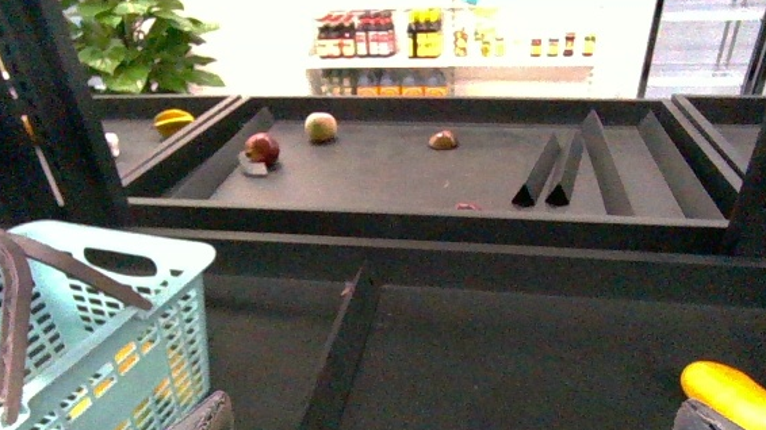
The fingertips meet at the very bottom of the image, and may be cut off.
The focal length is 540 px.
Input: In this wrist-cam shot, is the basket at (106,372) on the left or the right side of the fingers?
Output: Left
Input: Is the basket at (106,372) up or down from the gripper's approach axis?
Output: Down
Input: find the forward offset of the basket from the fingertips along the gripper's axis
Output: 11 inches
